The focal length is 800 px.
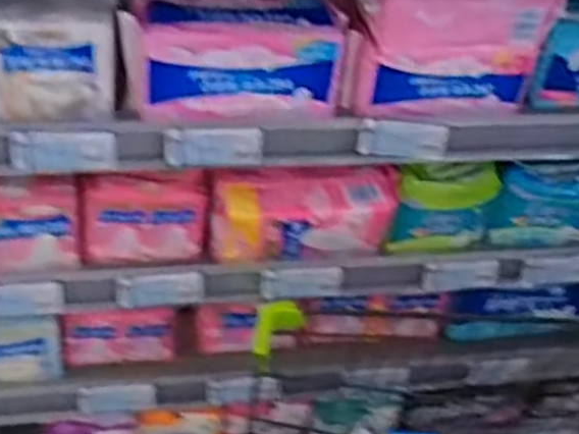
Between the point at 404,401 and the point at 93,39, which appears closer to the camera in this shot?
the point at 93,39

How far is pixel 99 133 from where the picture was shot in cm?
73.8

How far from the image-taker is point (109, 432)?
109.7cm

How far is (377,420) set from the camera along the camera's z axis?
120.1cm

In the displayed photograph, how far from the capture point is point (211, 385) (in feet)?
3.447

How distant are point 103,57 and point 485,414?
2.593 feet

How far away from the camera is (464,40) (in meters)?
0.774

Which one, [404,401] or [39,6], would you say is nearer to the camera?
[39,6]

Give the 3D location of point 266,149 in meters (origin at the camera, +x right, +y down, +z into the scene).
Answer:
(-0.024, -0.068, 0.794)

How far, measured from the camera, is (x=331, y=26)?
75.4 cm

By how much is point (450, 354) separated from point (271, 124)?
0.504m

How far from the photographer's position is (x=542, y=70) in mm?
850

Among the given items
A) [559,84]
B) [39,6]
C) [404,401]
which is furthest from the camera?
[404,401]

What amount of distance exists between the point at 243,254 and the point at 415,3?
33.5cm

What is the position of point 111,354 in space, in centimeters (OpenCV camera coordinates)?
(-23.2, 17.8, 103.4)

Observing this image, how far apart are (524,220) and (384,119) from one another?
0.906ft

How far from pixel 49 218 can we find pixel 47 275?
0.245 ft

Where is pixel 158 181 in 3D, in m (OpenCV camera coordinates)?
(-0.143, -0.038, 0.859)

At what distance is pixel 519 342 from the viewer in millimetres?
1139

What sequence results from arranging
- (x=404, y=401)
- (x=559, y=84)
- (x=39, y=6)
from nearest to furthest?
(x=39, y=6) < (x=559, y=84) < (x=404, y=401)

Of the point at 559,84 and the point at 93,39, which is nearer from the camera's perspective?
the point at 93,39

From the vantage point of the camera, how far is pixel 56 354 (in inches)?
38.61

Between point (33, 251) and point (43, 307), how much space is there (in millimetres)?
75
